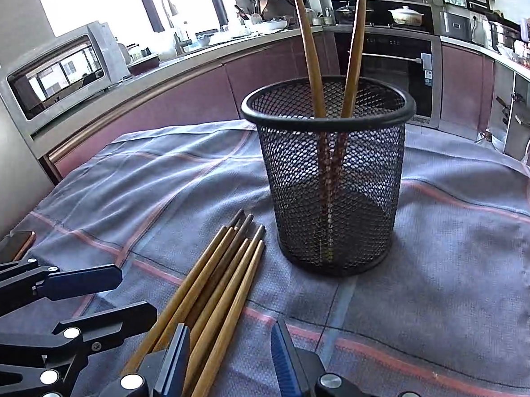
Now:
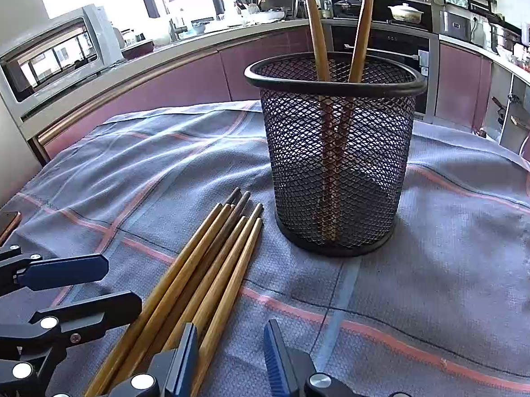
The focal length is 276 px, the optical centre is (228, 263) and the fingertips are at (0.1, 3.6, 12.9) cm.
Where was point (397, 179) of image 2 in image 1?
[390, 202]
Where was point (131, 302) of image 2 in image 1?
[147, 312]
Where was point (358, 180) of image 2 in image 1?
[351, 205]
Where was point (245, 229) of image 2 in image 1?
[248, 251]
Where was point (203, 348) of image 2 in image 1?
[209, 364]
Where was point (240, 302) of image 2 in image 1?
[243, 321]
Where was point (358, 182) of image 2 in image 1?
[351, 207]
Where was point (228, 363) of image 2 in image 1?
[232, 378]
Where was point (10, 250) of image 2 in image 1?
[28, 263]
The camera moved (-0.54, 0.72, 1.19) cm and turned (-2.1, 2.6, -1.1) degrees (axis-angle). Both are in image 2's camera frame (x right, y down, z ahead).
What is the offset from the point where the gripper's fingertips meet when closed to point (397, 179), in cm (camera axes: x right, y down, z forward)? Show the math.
Same point in image 1: (390, 202)
Lens distortion: too large to triangulate
Estimated depth ≈ 11.5 cm
Right of the camera ≈ 8.5 cm
Down from the camera ≈ -4.2 cm
From the fingertips = (right, down, depth) - fingertips = (8.5, -4.2, 11.5) - (0.1, 3.6, 12.9) = (8.4, -7.8, -1.4) cm
Would closing now pinch that exact spot? no
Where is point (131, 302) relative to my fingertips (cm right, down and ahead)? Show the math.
Same point in image 1: (147, 312)
Lens distortion: too large to triangulate
Estimated depth ≈ 13.0 cm
Right of the camera ≈ -4.8 cm
Down from the camera ≈ 1.9 cm
From the fingertips = (right, down, depth) - fingertips = (-4.8, 1.9, 13.0) - (0.1, 3.6, 12.9) = (-4.9, -1.7, 0.1) cm
Would closing now pinch that exact spot? maybe
